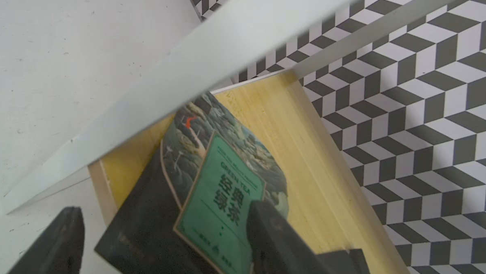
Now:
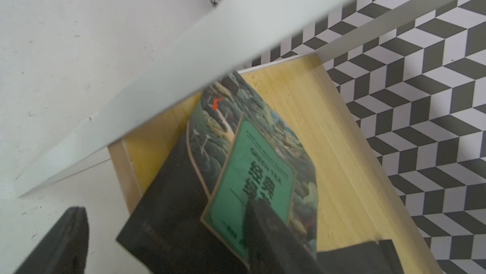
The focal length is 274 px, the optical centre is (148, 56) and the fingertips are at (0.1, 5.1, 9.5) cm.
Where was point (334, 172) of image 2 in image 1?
[306, 183]
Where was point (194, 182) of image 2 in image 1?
[167, 195]
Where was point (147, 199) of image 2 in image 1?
[122, 212]
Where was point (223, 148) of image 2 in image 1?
[195, 163]
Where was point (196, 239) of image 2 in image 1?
[168, 247]
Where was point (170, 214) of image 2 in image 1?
[144, 225]
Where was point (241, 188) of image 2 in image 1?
[212, 199]
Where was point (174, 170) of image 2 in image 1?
[148, 185]
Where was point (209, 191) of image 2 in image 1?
[181, 202]
